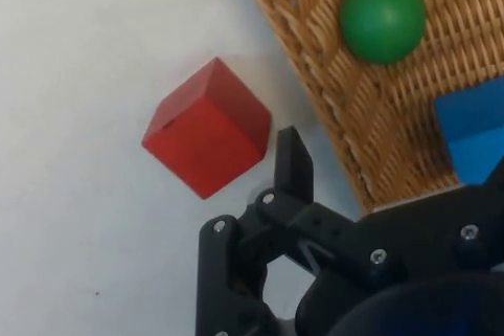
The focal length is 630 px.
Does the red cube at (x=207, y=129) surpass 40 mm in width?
Yes.
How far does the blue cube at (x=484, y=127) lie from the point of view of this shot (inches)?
12.9 in.
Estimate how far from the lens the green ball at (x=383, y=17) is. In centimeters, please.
31.3 cm.
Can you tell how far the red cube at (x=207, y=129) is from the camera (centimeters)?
33.9 cm.
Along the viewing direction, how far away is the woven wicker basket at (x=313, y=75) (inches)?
12.4 in.
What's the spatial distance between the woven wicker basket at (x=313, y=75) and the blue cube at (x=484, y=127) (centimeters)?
9.2 cm.
